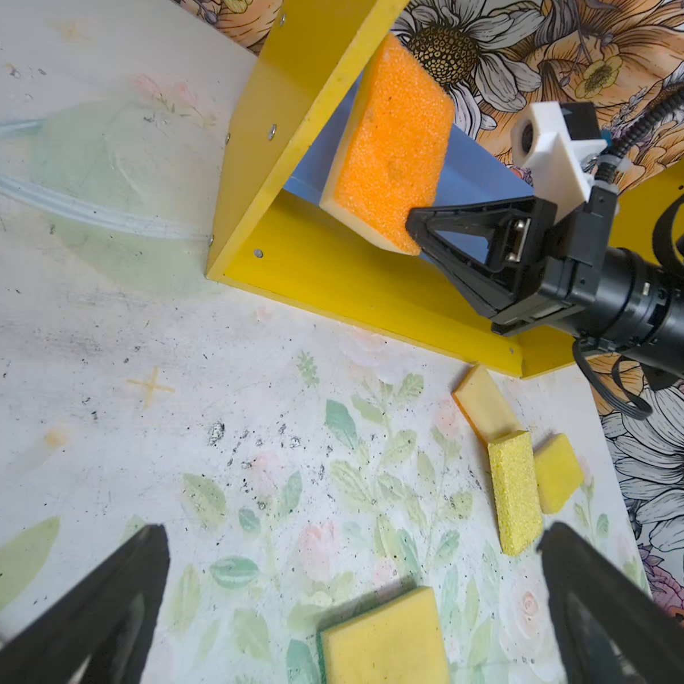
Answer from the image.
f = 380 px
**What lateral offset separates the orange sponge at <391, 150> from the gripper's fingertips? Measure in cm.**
2.5 cm right, roughly.

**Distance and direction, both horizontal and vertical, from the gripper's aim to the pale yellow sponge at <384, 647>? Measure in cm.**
Jog 2.4 cm right and 26.3 cm down.

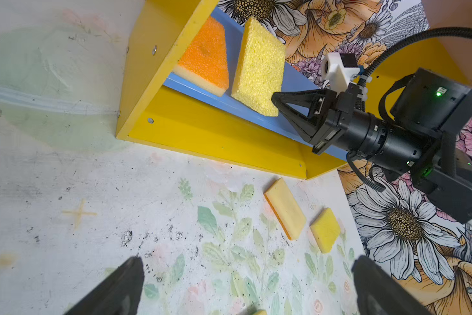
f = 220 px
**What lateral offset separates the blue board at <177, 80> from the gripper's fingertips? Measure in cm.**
7.7 cm left, roughly.

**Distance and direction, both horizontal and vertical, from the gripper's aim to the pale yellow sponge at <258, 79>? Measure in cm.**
Jog 1.6 cm right and 3.1 cm up.

